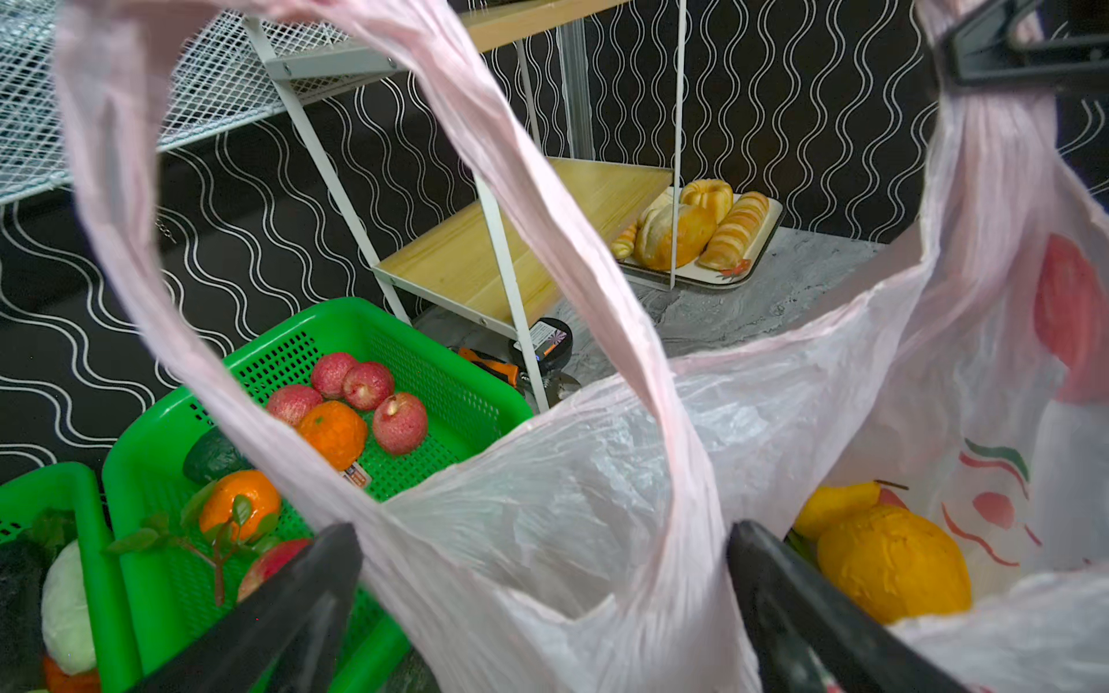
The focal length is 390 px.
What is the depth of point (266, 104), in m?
0.31
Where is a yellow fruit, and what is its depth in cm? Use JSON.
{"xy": [887, 556], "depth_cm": 19.6}
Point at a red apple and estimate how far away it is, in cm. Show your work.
Position in the image: (398, 414)
Edges: (383, 401), (418, 447)
Size in pixels = √((418 − 383)² + (447 − 401)²) = 58 px
Physical size ≈ 5.6 cm
Distance from the camera = focal length × physical size ÷ size in pixels = 390 × 5.6 ÷ 58 = 37.7 cm
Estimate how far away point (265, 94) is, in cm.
30.6
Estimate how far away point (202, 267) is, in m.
0.42
